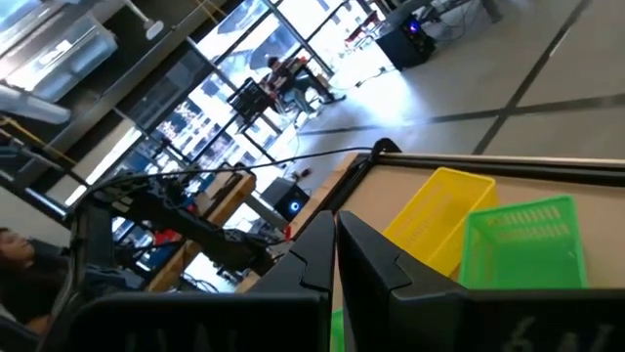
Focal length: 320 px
> What's the distance from my viewpoint to the point at 429,332? A rough figure will do. Spell it out.
Five centimetres
> What's the distance from my viewpoint to the point at 384,58? A rough figure will do. Spell it out.
Four hundred twenty-six centimetres
> What's the distance from my viewpoint to the point at 105,34? A rough figure will do. Spell it out.
Three hundred twenty-five centimetres
> What's the distance from my viewpoint to the point at 607,139? A rough figure will do. Spell it out.
One hundred thirty-nine centimetres
> What's the distance from my viewpoint to the point at 488,175? A rough figure will do. Spell it out.
Fifty-one centimetres
> What's the distance from my viewpoint to the point at 399,87? A rough figure will do. Spell it out.
Three hundred forty-nine centimetres
